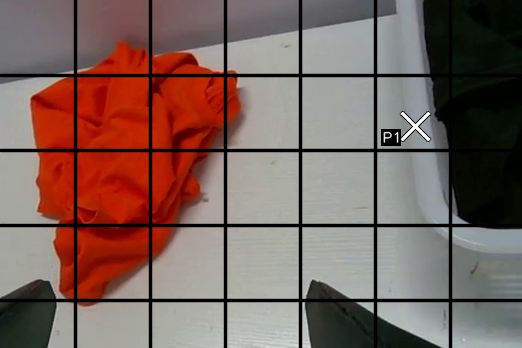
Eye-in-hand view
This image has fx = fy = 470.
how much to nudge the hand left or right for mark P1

Right 0.142 m.

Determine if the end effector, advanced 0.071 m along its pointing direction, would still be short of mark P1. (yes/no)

Yes.

